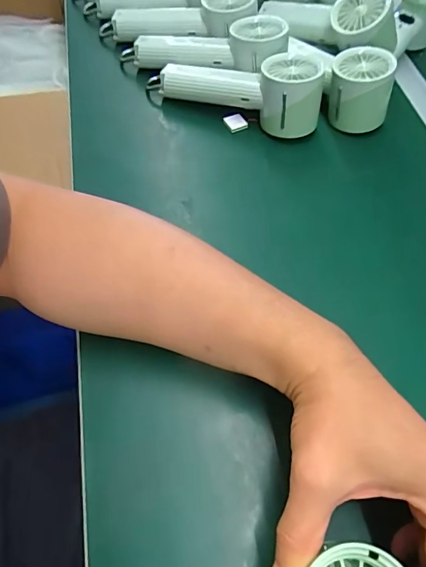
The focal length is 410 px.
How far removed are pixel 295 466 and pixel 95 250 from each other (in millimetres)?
178

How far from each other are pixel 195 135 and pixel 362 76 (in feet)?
0.587

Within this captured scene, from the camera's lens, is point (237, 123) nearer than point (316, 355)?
No

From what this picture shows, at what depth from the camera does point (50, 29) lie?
2.569ft

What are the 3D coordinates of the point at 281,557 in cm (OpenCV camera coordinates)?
(3.5, 14.0, 20.4)

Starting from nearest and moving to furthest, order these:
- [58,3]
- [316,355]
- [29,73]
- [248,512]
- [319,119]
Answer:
1. [316,355]
2. [248,512]
3. [319,119]
4. [29,73]
5. [58,3]

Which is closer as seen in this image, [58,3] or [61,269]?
[61,269]

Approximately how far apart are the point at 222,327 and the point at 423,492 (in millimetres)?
134

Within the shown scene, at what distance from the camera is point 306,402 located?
0.748 feet

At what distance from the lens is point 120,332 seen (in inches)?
11.73

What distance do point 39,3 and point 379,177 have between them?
840mm

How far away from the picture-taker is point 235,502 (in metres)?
0.261

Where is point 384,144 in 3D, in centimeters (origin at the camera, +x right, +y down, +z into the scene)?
(18.0, -14.5, 43.0)

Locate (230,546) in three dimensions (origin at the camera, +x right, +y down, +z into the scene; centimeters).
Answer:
(1.1, 16.3, 24.9)

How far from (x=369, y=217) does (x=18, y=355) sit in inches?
27.24

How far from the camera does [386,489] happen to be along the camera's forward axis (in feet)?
0.650

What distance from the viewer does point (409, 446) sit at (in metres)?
0.198

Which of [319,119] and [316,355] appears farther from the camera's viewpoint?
[319,119]

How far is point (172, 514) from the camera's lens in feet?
0.843

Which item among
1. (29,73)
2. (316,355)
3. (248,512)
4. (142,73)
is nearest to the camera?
(316,355)

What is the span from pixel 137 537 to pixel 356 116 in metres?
0.428

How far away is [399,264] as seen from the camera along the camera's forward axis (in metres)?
0.430

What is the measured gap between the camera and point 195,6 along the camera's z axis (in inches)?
19.89
